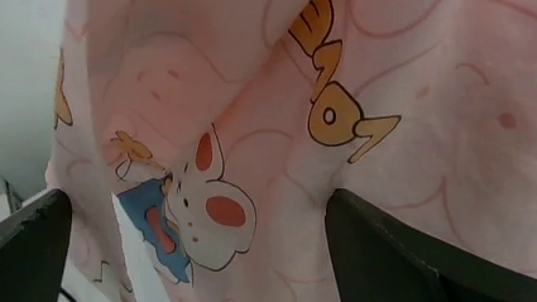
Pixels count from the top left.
Is the orange letters at pixel (x=321, y=129) sitting left or right of the fingertips?
Answer:
Right
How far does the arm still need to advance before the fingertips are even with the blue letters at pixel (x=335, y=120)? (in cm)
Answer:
I can't see the blue letters here.
